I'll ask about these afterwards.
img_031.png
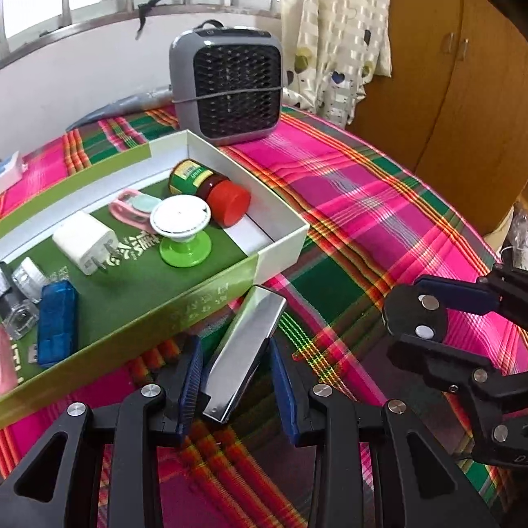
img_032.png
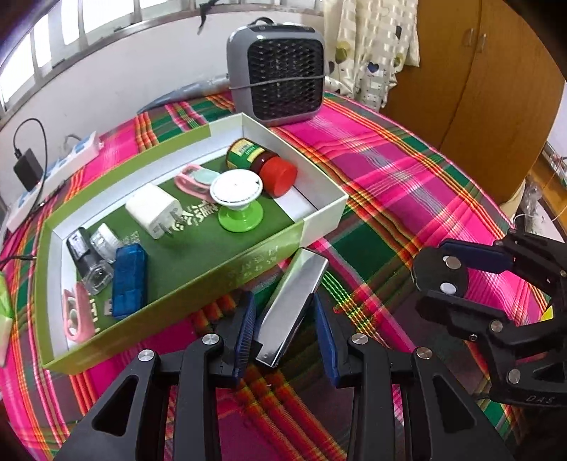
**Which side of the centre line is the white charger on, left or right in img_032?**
left

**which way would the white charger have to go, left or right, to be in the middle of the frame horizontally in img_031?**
right

